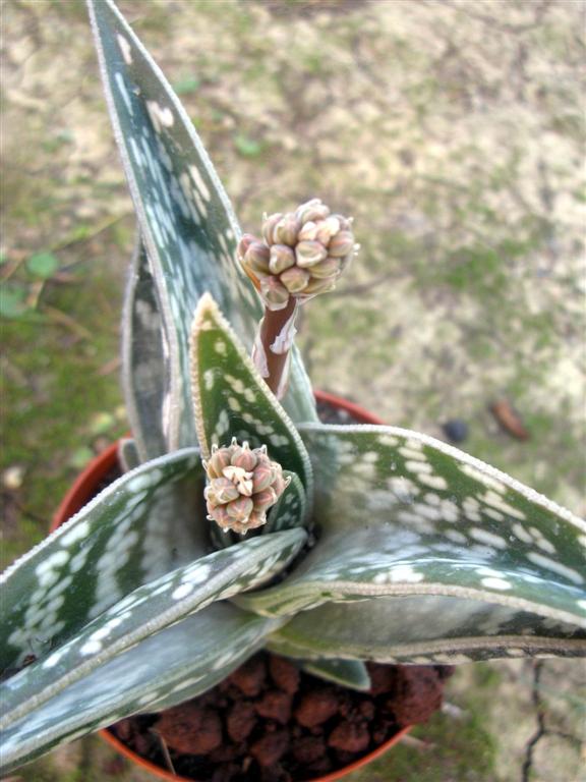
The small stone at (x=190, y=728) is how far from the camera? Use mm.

Around 302 millimeters.

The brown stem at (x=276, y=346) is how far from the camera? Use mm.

Around 227 millimeters.

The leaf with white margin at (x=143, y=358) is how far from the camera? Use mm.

Around 284 millimeters.

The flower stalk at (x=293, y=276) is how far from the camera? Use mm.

Around 200 millimeters.

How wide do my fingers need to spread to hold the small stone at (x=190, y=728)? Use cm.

1.4 centimeters wide.

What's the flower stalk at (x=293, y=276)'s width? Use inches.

I'd estimate 0.7 inches.

